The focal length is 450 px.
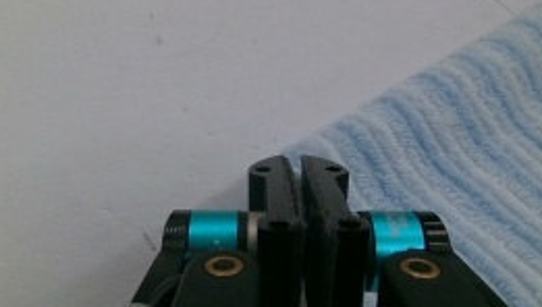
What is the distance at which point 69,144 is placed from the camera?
0.120 m

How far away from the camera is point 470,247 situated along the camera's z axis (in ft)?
0.364

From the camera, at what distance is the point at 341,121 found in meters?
0.133

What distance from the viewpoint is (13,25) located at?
0.459 feet

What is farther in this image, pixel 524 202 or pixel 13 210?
pixel 524 202

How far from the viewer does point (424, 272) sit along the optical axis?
7.2 centimetres

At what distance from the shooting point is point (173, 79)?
0.142 metres

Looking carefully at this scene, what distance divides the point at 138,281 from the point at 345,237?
54mm

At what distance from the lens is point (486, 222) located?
0.120 metres

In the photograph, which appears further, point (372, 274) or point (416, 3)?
point (416, 3)

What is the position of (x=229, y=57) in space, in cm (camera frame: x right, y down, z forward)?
(-1.4, -3.3, 15.4)

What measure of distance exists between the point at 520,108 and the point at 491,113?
0.057ft

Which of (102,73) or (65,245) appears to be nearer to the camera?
(65,245)

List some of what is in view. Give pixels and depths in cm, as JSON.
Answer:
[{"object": "towel", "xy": [536, 152], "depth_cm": 15.4}]

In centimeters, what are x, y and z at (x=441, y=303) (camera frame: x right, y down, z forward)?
(2.4, 2.1, 6.3)

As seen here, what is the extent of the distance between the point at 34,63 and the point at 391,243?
0.115 metres

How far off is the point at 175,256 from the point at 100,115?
6.6 centimetres

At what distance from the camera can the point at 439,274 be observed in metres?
0.070
